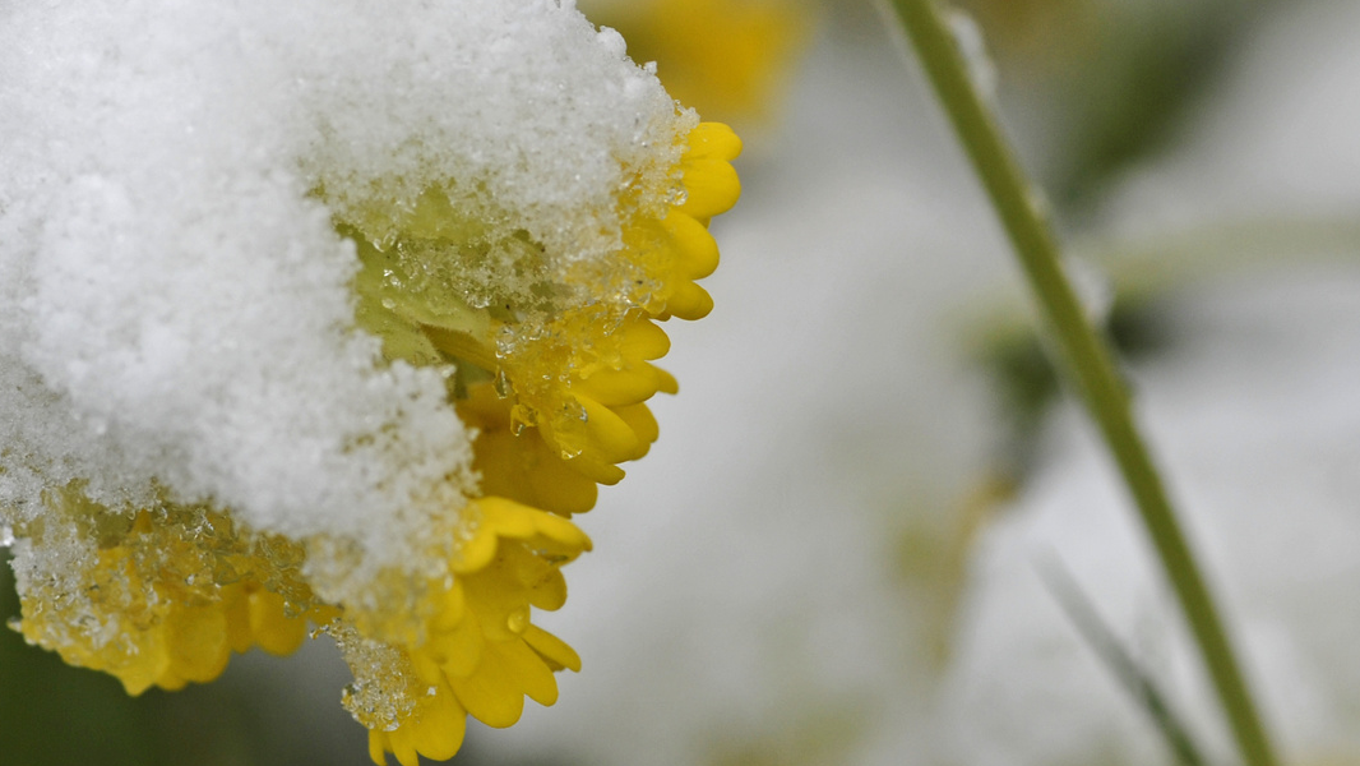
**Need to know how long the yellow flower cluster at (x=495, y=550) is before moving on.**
Somewhere around 47mm.

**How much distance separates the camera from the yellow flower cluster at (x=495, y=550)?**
143mm or so.

